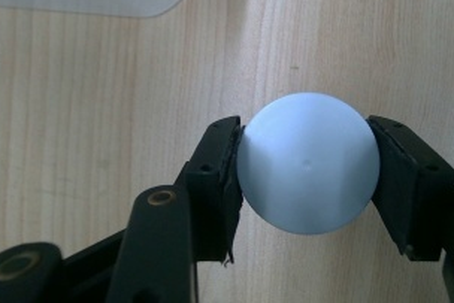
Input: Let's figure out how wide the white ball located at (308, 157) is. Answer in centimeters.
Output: 3.9 centimeters
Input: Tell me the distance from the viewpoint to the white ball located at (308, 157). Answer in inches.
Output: 3.5 inches
